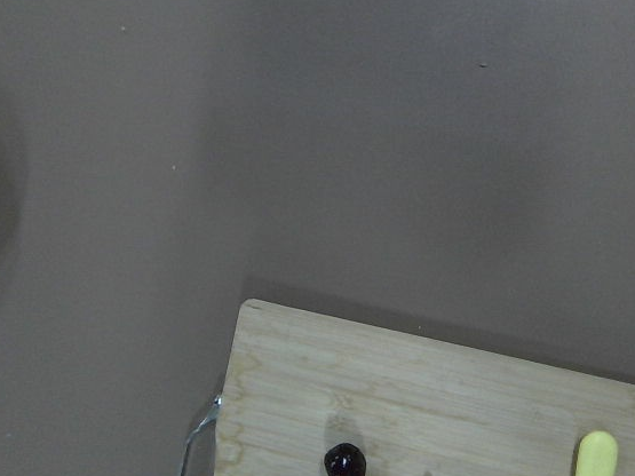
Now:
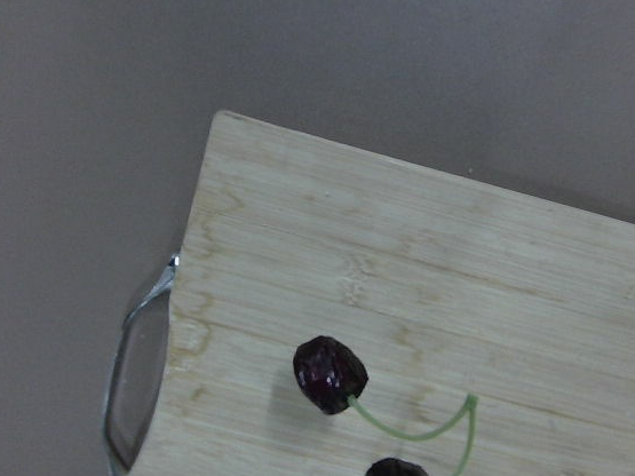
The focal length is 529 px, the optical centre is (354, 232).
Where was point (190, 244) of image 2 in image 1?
[227, 391]
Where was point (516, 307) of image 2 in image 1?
[453, 429]
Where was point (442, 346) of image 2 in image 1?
[402, 457]
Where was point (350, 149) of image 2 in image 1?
[331, 324]
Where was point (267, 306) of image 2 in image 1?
[280, 431]
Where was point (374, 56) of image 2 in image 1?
[347, 253]
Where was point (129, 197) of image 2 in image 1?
[187, 355]
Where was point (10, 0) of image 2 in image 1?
[107, 230]
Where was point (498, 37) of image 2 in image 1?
[432, 235]
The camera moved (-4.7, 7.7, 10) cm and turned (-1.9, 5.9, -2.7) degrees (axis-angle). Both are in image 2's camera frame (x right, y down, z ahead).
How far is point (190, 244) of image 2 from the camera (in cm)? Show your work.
Match in image 1: (227, 391)
Lens distortion: small
With the camera's turn undone = (227, 391) rotated by (1.9, -5.9, 2.7) degrees = (162, 369)
Parallax in y = 369 - 244 = 125 px
Pixels from centre = 369 - 232 = 137 px
Depth = (focal length × move down - pixels from centre × move ahead) / parallax = (529 × 7.7 - 137 × 10) / 125 = (4073.3 - 1370) / 125 = 2703.3 / 125 = 21.6 cm
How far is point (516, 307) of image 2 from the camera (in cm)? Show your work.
Match in image 1: (453, 429)
Lens distortion: small
With the camera's turn undone = (453, 429) rotated by (1.9, -5.9, 2.7) degrees = (388, 410)
Parallax in x = 388 - 516 = -128 px
Pixels from centre = 388 - 354 = 34 px
Depth = (focal length × move right - pixels from centre × move ahead) / parallax = (529 × (-4.7) - 34 × 10) / (-128) = (-2486.3 - 340) / (-128) = -2826.3 / (-128) = 22.1 cm
